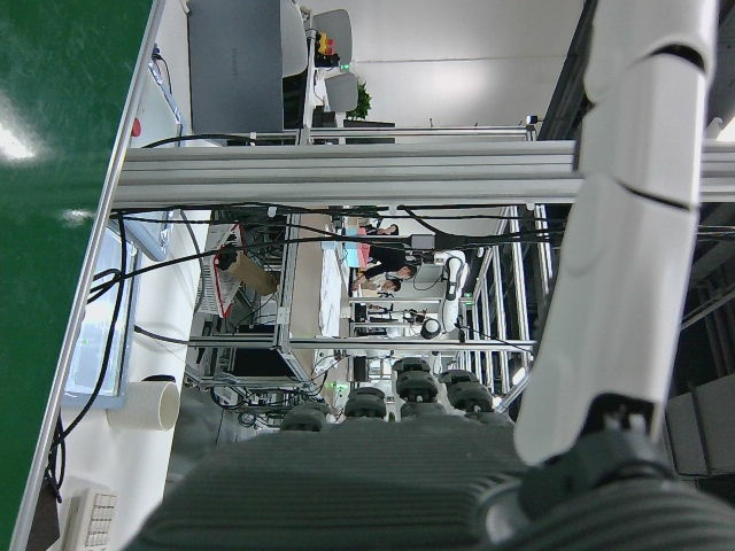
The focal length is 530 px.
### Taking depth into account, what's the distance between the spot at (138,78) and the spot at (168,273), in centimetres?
around 72.8 centimetres

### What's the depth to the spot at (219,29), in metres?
around 1.204 metres

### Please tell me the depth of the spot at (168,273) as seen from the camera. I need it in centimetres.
around 112.7 centimetres

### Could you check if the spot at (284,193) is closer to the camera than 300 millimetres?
no

